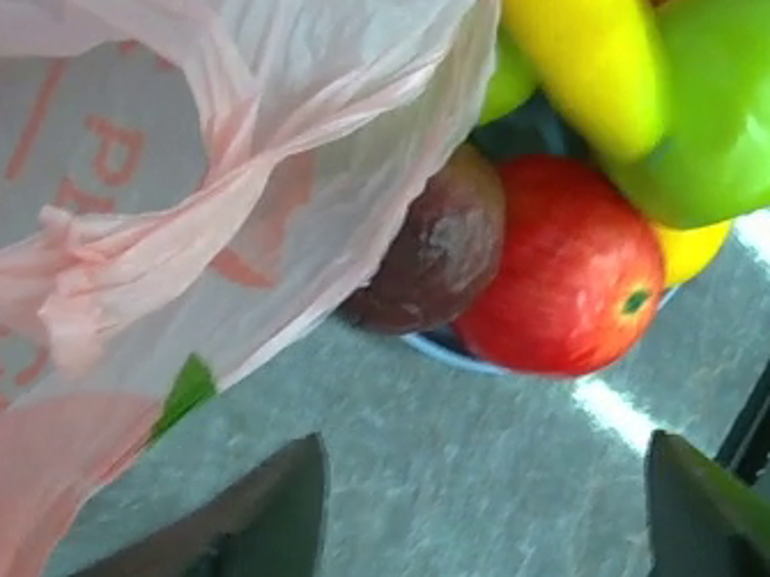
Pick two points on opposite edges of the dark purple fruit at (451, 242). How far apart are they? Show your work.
Physical size ≈ 5.5 cm
Edge pixels: (390, 332), (495, 178)
Size in pixels = sqrt((495 - 390)^2 + (332 - 178)^2) = 186 px
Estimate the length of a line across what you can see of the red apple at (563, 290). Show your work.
Physical size ≈ 6.9 cm
Edge pixels: (539, 373), (597, 174)
Size in pixels = sqrt((597 - 539)^2 + (373 - 174)^2) = 207 px
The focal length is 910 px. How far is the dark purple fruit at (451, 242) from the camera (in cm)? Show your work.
Depth = focal length * physical size / size in pixels = 910 * 5.5 / 186 = 26.9 cm
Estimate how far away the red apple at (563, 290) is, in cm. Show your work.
Depth = focal length * physical size / size in pixels = 910 * 6.9 / 207 = 30.3 cm
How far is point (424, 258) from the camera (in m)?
0.254
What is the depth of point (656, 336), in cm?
41.9
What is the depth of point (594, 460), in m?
0.412
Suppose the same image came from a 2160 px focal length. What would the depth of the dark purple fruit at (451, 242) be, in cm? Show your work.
Depth = focal length * physical size / size in pixels = 2160 * 5.5 / 186 = 63.9 cm
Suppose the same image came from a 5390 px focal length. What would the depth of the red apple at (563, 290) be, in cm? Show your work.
Depth = focal length * physical size / size in pixels = 5390 * 6.9 / 207 = 179.7 cm
